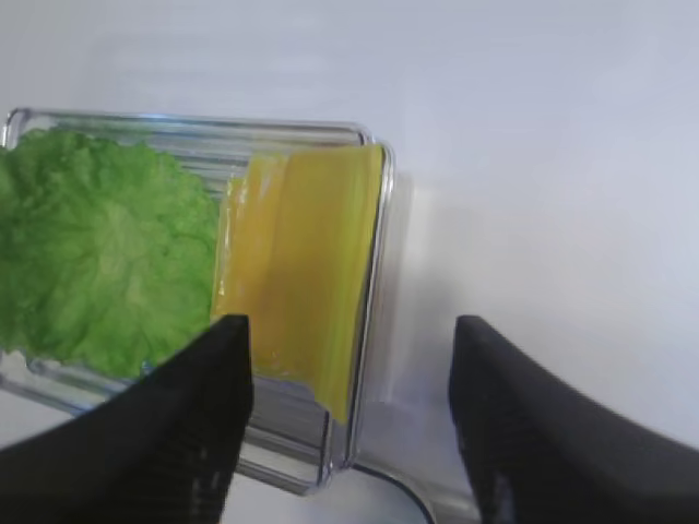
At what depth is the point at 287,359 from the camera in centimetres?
22.4

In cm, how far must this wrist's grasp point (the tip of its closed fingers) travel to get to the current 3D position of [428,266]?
13.8

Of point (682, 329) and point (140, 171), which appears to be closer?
point (682, 329)

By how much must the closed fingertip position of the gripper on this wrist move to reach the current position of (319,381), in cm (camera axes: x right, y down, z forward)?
(-1.2, 2.5, 7.6)

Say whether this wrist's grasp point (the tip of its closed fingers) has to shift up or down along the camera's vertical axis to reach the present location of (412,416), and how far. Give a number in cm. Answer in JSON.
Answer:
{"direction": "down", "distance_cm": 5.6}

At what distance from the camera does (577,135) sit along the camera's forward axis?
23.3 centimetres

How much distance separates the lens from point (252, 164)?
0.828 feet

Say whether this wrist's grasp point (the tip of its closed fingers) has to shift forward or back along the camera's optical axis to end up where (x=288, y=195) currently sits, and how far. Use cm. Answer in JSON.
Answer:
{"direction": "forward", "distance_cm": 10.9}

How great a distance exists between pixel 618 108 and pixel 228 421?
0.678 feet

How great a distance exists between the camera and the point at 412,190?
10.24 inches

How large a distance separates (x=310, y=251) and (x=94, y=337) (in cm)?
14.3

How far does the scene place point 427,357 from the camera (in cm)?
25.3

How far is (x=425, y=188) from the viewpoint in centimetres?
25.8

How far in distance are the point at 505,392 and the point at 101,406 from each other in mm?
61

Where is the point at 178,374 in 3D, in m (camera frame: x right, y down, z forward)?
(-0.029, 0.021, 0.088)

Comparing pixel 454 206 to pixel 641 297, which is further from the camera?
pixel 454 206

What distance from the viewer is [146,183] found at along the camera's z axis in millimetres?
277

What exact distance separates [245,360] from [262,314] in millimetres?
119

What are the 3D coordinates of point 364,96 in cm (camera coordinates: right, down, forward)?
(0.6, -7.6, 27.3)

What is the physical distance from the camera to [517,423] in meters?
0.08

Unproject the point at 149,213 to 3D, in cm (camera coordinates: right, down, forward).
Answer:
(-10.5, -1.7, 27.6)

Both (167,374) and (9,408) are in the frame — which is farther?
(9,408)

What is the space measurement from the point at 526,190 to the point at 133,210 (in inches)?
7.73

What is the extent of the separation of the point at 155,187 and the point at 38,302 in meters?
0.08

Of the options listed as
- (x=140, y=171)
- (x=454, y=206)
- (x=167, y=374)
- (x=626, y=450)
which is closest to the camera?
(x=626, y=450)

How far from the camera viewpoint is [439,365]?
251 millimetres

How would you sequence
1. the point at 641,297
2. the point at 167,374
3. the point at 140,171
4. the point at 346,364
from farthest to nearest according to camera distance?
the point at 140,171 > the point at 641,297 > the point at 346,364 > the point at 167,374
